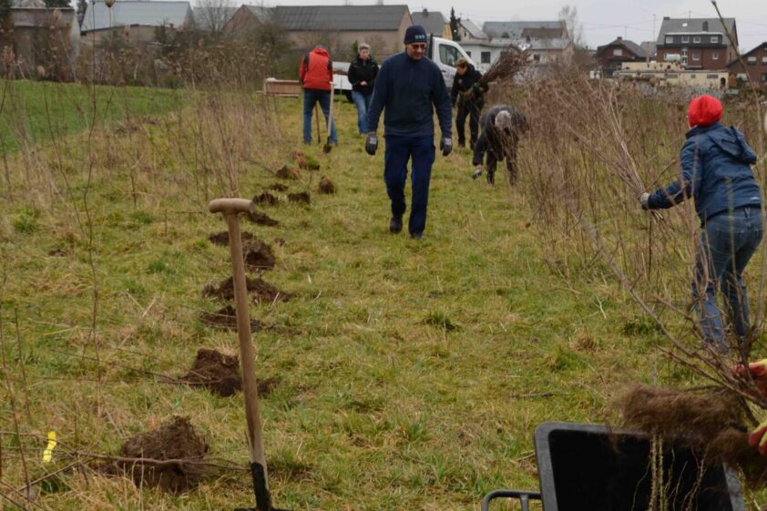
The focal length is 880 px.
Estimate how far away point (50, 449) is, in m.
3.291
